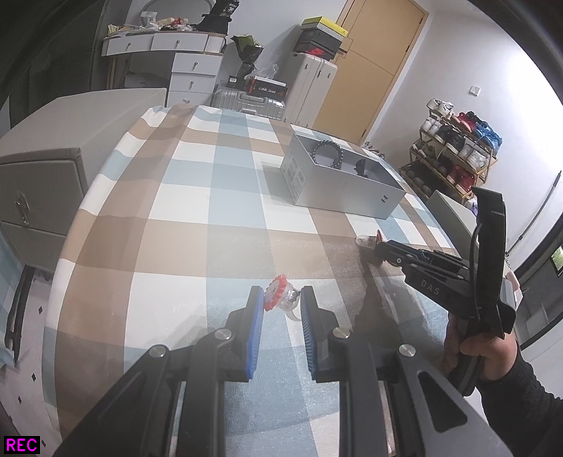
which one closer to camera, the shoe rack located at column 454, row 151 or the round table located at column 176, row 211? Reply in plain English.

Pretty sure it's the round table.

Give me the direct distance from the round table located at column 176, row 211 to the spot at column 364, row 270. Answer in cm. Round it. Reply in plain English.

Around 22 cm.

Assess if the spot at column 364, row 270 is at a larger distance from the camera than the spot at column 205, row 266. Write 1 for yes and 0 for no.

1

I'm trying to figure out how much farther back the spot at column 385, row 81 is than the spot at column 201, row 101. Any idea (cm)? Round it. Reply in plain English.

43 cm, approximately.

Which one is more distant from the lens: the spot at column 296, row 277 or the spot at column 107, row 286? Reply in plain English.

I think the spot at column 296, row 277.

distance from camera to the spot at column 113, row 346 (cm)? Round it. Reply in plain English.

It's 10 cm away.

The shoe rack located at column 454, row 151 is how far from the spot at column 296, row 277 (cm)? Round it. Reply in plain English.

Approximately 161 cm.

